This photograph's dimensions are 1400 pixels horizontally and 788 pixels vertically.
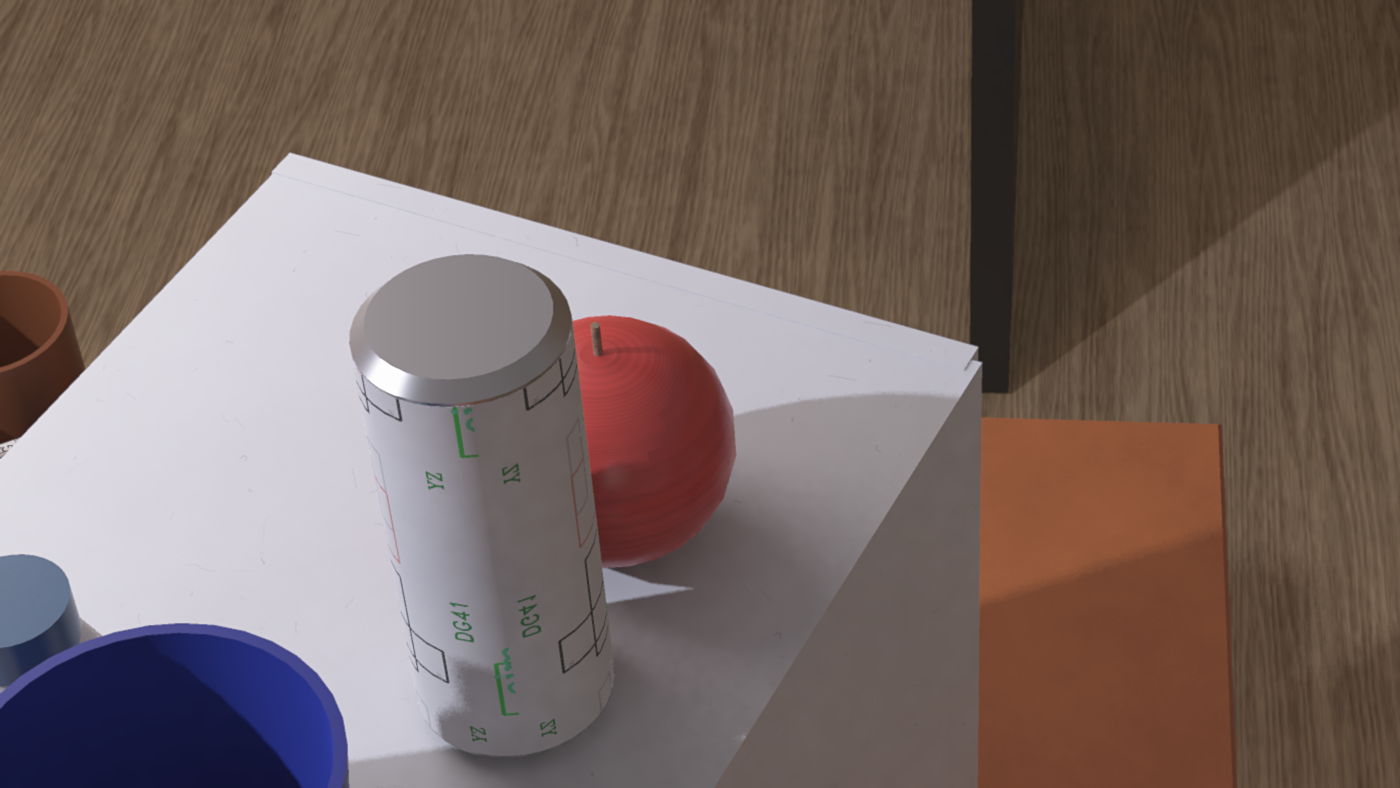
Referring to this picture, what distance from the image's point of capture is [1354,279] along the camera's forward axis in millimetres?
2579

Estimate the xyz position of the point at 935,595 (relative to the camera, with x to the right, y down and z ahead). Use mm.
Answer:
(72, 62, 868)

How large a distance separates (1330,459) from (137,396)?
1.707 m

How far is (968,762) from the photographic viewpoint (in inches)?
37.73

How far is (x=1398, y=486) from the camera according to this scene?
238.2cm

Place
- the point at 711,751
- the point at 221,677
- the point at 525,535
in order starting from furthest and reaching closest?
the point at 711,751 > the point at 525,535 > the point at 221,677

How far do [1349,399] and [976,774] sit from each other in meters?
1.568

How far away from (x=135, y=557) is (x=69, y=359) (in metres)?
0.486

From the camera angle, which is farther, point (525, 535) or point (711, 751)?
point (711, 751)

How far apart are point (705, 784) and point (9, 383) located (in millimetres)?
609

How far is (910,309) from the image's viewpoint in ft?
8.481

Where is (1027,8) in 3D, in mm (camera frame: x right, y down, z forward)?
(337, -397, 2920)

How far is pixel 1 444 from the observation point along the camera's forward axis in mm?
1232

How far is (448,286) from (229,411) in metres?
0.192

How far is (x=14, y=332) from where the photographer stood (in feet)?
4.318

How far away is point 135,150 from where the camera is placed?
283.2 centimetres

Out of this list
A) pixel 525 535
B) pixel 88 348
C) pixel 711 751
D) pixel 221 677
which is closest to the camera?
pixel 221 677

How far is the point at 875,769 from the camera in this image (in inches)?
33.86

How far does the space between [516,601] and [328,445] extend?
0.155 metres

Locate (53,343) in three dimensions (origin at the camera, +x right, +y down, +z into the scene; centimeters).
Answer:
(-28.7, -2.2, 125.6)

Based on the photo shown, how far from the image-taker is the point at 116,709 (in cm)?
64.3
